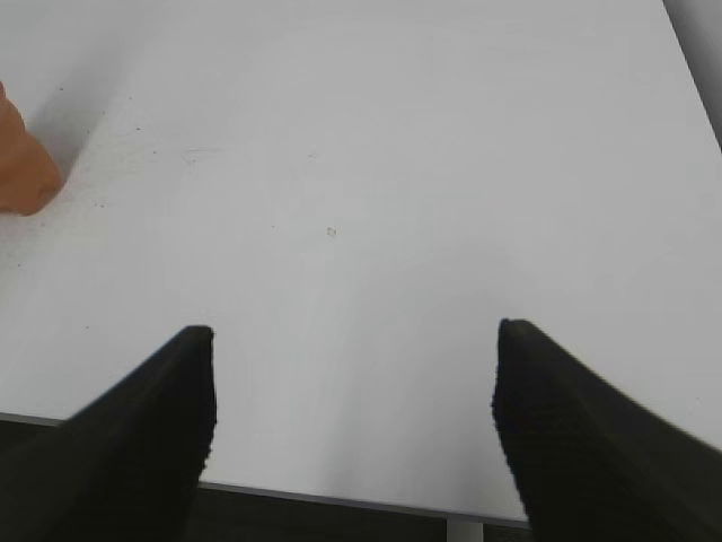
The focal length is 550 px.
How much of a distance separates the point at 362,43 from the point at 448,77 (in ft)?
0.315

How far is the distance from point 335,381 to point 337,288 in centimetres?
6.7

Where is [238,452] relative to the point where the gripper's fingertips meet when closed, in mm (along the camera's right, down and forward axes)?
(-70, 90, 197)

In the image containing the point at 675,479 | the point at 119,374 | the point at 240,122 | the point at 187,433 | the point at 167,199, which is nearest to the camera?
the point at 675,479

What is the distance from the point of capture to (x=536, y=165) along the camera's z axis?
0.449 m

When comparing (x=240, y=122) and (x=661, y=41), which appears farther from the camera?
(x=661, y=41)

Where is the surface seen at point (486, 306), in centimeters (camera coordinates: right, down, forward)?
(8.3, 3.8, 37.4)

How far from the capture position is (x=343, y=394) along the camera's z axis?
33.8 centimetres

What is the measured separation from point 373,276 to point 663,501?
12.90 inches

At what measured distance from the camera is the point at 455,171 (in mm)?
447

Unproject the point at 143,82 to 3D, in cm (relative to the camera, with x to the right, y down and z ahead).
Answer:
(-20.2, -15.4, 51.2)

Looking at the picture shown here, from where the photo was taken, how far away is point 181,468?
0.327 feet

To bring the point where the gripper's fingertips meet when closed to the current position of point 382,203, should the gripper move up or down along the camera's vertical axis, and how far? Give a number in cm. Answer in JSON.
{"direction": "up", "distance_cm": 6.1}

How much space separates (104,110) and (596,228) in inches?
16.59

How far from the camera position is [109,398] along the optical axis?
0.088 metres

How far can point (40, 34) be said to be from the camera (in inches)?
21.85

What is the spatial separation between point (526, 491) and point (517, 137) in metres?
0.402

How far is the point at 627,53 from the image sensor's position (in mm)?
535

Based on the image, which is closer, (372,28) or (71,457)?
(71,457)

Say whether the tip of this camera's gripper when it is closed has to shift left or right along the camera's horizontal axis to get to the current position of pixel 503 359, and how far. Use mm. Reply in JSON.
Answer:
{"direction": "right", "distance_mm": 30}

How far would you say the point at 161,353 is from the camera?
10.2 cm

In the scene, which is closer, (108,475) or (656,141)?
(108,475)

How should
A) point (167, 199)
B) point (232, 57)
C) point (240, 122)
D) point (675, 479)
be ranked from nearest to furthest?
1. point (675, 479)
2. point (167, 199)
3. point (240, 122)
4. point (232, 57)

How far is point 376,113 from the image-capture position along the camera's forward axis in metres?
0.488

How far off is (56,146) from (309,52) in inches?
9.46

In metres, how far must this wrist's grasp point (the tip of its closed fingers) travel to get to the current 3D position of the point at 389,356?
0.236

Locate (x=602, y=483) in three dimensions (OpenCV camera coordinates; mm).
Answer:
(32, 31, 74)
